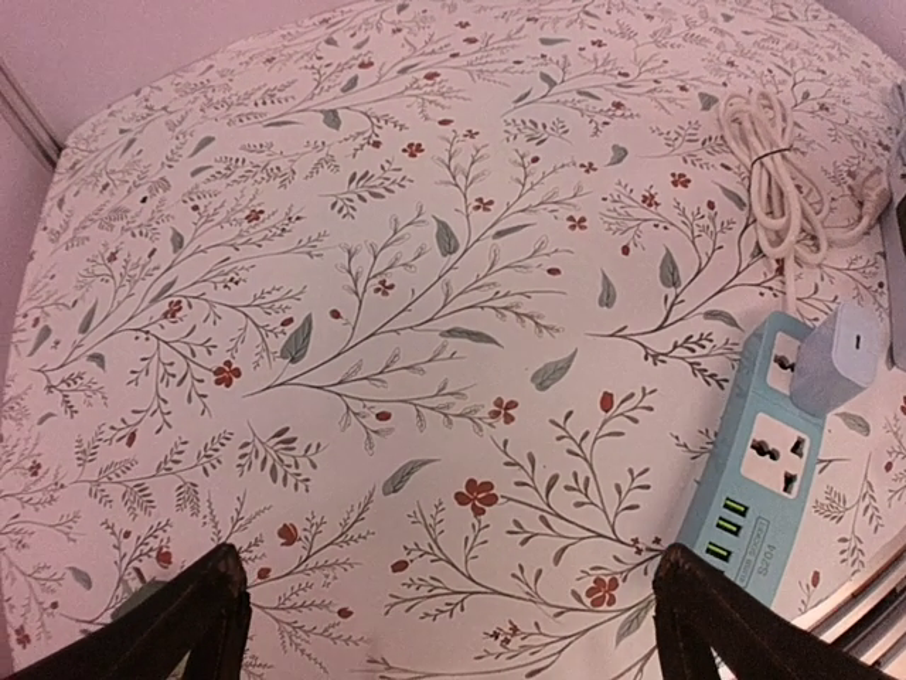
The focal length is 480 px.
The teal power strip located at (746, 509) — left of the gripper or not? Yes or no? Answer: No
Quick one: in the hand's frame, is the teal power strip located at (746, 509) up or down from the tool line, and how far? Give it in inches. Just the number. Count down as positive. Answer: 2.3
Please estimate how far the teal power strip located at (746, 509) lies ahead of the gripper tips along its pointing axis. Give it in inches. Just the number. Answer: 2.6
